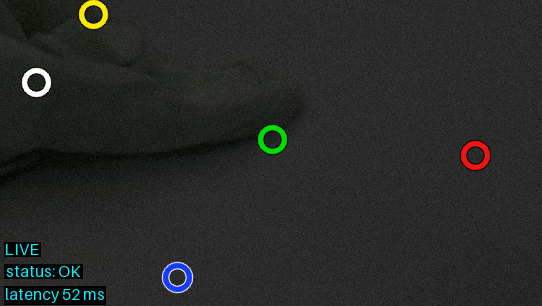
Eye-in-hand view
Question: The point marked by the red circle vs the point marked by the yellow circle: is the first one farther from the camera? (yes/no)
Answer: no

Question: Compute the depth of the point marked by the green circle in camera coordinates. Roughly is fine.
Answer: 9 inches

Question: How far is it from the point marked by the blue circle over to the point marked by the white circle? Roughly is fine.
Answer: 3 inches

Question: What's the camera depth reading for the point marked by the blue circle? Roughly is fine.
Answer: 7 inches

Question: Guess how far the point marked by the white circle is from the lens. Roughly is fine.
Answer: 8 inches

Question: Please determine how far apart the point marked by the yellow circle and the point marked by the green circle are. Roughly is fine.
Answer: 4 inches

